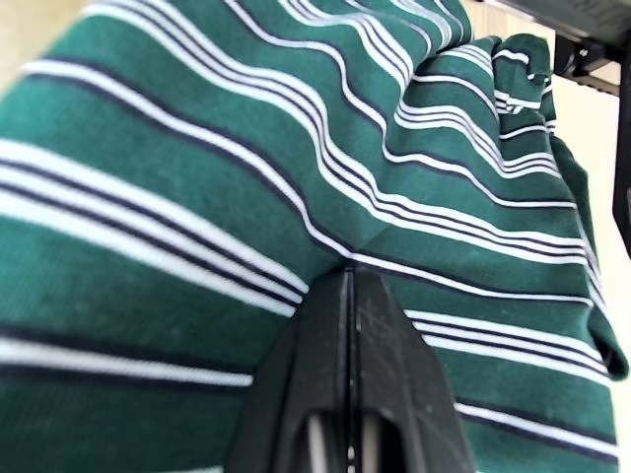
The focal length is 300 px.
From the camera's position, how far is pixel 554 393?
0.293 feet

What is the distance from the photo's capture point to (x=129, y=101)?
70 mm

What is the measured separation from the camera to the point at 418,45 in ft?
0.38

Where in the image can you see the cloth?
(296, 149)

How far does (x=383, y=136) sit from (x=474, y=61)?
0.239ft

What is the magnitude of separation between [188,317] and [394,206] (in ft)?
0.24

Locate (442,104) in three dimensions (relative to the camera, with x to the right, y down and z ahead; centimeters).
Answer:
(5.0, -6.1, 12.4)

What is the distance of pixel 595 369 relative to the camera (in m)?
0.09

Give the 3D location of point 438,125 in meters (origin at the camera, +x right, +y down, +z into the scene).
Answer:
(0.046, -0.051, 0.120)

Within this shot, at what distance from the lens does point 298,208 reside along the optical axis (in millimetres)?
81

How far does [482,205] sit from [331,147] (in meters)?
0.07

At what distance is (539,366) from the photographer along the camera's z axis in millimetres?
93

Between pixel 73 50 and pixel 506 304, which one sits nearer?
pixel 73 50

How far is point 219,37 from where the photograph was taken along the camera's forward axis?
7.7cm

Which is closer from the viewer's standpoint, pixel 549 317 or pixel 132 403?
pixel 132 403

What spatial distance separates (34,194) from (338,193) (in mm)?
71

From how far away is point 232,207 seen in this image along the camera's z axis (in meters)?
0.07
